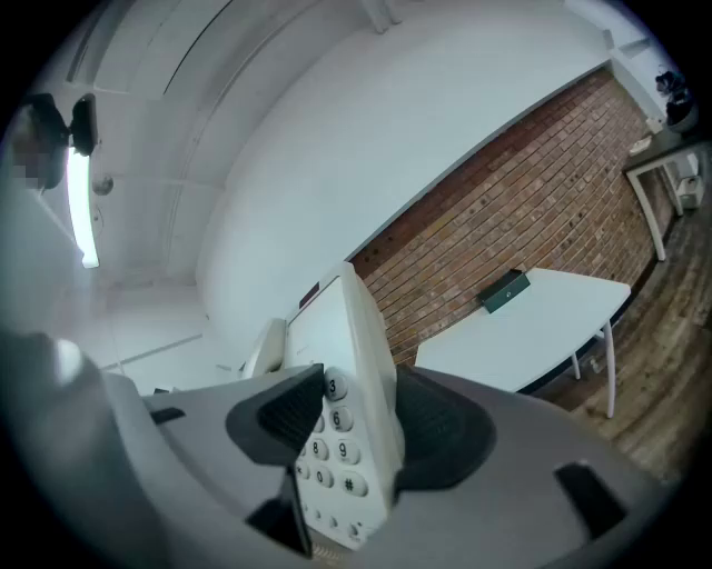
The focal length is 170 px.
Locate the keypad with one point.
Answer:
[334, 445]

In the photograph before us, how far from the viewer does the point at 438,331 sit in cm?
93.3

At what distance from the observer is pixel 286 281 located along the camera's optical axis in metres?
1.187

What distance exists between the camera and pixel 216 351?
197.1cm

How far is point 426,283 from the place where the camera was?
92.9cm

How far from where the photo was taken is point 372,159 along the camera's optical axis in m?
0.802

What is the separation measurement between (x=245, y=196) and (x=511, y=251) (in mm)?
2054

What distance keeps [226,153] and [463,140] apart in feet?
6.858

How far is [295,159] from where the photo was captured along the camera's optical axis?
3.306 ft

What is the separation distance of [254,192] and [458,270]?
167.4 cm

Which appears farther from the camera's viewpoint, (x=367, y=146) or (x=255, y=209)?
(x=255, y=209)

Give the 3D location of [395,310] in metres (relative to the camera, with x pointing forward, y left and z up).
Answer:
(1.031, -0.230, -0.164)

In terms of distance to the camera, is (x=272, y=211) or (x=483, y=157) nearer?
(x=483, y=157)

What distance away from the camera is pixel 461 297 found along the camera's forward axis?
85.5cm

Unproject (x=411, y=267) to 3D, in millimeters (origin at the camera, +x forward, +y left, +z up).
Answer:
(953, -305, 100)

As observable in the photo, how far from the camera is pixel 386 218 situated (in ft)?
2.717

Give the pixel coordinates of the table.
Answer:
(523, 329)

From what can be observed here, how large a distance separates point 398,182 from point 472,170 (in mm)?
437

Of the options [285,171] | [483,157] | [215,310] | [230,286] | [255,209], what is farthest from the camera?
[215,310]
